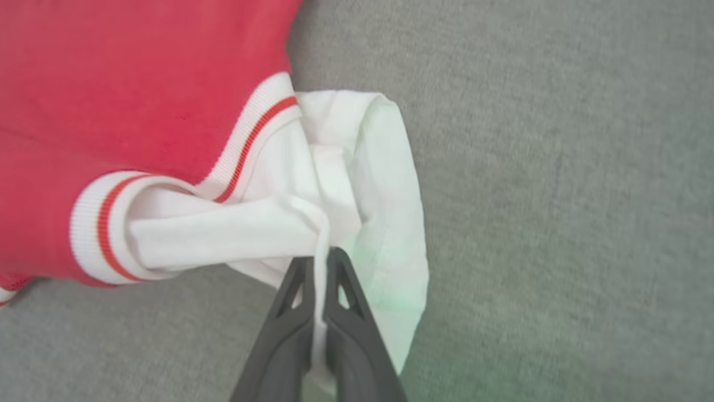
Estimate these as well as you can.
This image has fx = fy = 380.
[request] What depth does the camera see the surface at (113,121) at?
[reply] Maybe 6.3 in.
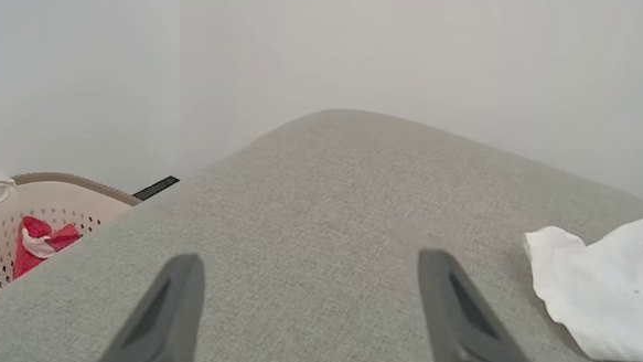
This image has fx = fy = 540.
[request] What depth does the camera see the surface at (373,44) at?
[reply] Maybe 29.3 in.
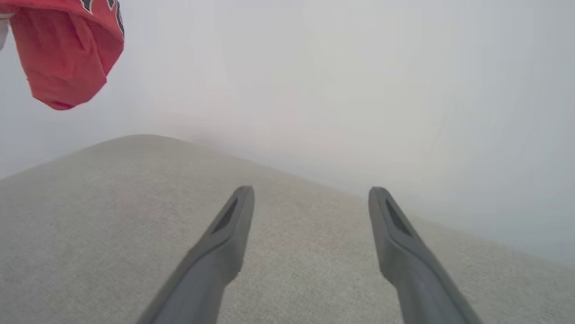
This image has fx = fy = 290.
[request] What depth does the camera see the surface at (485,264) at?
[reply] Maybe 11.1 in.
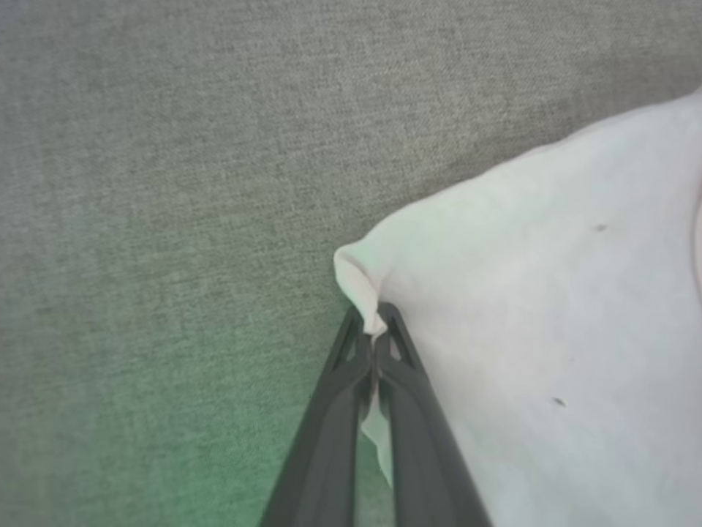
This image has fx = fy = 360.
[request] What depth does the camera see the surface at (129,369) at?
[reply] Maybe 3.6 in.
